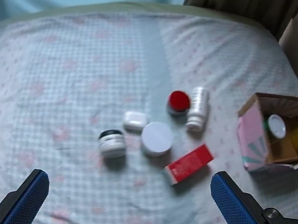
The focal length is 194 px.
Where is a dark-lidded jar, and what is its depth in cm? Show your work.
Position in the image: (112, 144)
Opposite edges: (110, 129), (113, 158)
Apparent size = √((113 - 110)² + (158 - 129)²) = 29 px
Physical size ≈ 6.0 cm
Depth = focal length · physical size / apparent size = 194 · 6.0 / 29 = 40.1 cm
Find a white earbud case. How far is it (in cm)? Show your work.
Position in the image: (136, 121)
Opposite edges: (135, 131), (137, 111)
Apparent size = √((137 - 135)² + (131 - 111)²) = 20 px
Physical size ≈ 4.6 cm
Depth = focal length · physical size / apparent size = 194 · 4.6 / 20 = 44.6 cm
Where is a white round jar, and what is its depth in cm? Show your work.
Position in the image: (156, 139)
Opposite edges: (156, 121), (156, 157)
Apparent size = 157 - 121 = 36 px
Physical size ≈ 7.6 cm
Depth = focal length · physical size / apparent size = 194 · 7.6 / 36 = 41.0 cm
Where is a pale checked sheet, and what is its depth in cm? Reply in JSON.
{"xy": [68, 113], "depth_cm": 45.7}
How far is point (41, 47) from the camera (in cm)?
55.8
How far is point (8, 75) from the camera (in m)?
0.505
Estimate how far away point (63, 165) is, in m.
0.400
